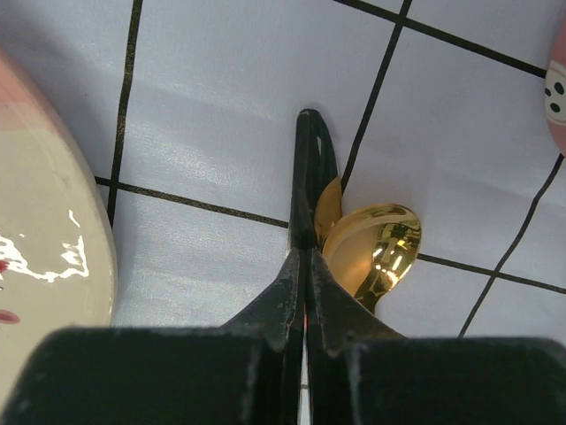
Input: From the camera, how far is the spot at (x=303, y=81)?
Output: 5.1 in.
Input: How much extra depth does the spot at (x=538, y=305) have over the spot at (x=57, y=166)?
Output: 1.7 in.
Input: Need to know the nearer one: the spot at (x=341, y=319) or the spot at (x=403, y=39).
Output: The spot at (x=341, y=319).
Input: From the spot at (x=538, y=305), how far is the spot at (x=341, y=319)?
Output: 5.7 in.
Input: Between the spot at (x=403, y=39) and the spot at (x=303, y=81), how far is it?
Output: 1.4 in.
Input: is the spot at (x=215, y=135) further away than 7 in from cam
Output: No.
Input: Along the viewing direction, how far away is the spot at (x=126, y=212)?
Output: 5.8 in.
